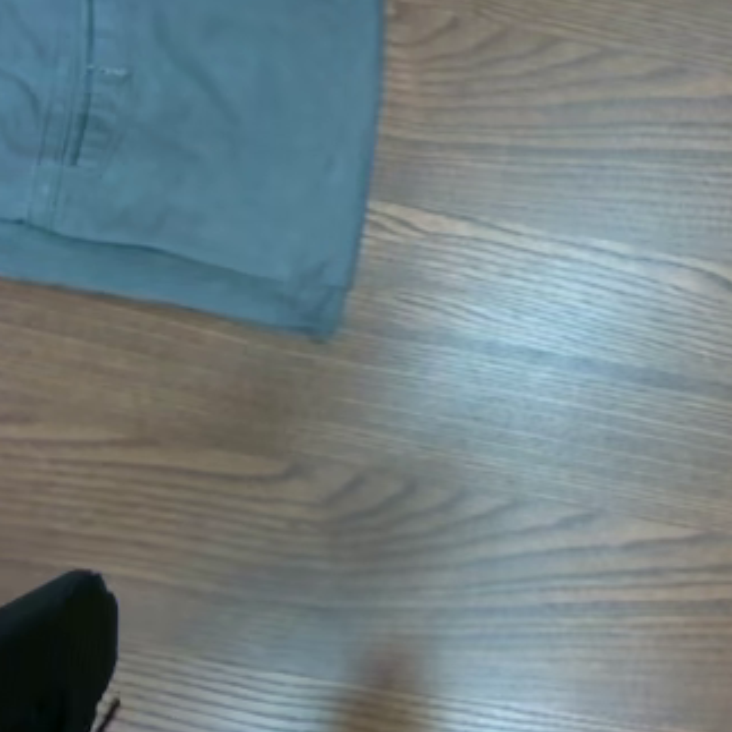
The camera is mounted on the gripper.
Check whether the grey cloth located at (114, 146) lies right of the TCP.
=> No.
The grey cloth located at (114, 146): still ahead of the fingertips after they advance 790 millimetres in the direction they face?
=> No.
